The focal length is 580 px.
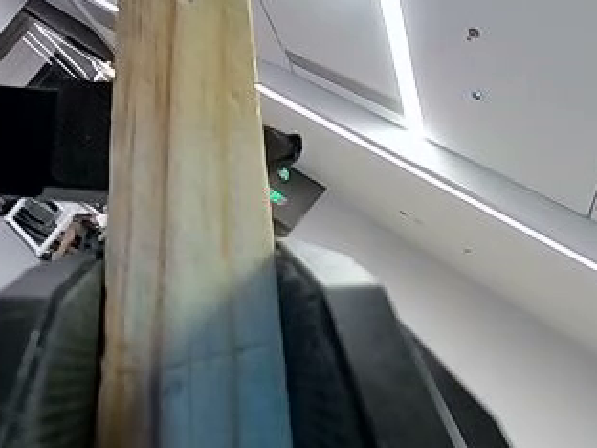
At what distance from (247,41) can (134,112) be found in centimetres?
2.7

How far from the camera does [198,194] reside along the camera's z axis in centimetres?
9.8

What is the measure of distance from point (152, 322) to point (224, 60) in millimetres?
53

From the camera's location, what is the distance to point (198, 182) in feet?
0.326

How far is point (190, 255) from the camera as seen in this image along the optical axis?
9.3 cm

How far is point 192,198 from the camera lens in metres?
0.098

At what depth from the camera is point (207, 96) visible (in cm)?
10.7

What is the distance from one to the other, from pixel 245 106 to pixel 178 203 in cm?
2.4

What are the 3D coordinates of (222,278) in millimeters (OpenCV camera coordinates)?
(-12, 9, 92)

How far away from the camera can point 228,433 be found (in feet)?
0.271

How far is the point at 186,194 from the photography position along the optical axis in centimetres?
9.8

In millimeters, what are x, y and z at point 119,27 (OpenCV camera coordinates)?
(-36, -39, 111)

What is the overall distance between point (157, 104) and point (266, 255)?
1.43 inches

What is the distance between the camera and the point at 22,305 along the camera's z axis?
7.0cm

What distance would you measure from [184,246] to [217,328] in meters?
0.015

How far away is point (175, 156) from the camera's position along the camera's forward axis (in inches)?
3.98

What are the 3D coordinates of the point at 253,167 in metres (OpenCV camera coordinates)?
(-0.008, -0.010, 0.102)
